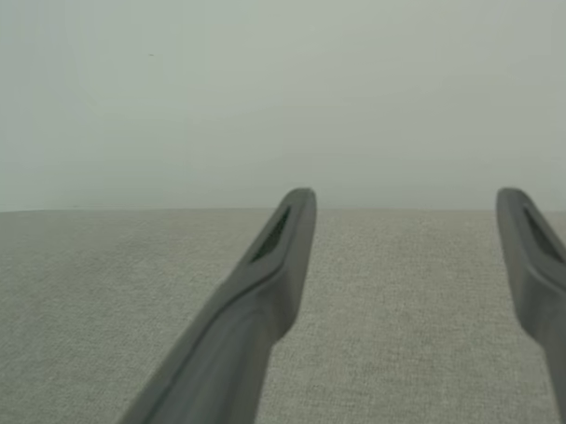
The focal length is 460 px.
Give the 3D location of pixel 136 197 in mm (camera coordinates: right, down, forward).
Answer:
(-245, -29, 869)

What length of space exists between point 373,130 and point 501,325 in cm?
39.8

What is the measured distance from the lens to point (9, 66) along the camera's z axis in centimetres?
84.2

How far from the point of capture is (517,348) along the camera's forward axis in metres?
0.269

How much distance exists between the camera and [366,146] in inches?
25.62

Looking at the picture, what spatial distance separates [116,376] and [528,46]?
0.538 metres

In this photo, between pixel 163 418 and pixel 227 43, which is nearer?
pixel 163 418

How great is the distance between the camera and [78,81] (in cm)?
80.0

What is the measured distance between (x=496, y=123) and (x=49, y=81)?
0.708m

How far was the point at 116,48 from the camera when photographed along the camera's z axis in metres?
0.743

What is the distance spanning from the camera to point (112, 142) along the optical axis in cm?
83.2

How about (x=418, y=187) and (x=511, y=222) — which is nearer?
(x=511, y=222)

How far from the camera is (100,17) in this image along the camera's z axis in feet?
2.389

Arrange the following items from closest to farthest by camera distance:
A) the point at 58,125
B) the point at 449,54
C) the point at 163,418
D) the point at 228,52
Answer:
1. the point at 163,418
2. the point at 449,54
3. the point at 228,52
4. the point at 58,125

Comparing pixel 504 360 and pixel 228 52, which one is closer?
pixel 504 360

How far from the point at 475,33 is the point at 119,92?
1.805 ft

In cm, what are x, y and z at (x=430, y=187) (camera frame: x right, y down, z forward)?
(21.3, -3.5, 64.2)

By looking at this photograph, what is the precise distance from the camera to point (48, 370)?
35.6 centimetres

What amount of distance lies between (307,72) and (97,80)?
350 millimetres

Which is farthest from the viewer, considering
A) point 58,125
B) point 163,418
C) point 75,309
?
point 58,125

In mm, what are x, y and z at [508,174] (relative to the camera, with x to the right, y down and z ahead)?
(312, -51, 586)

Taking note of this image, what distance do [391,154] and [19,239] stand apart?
1.491 ft

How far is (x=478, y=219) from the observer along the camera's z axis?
437 millimetres
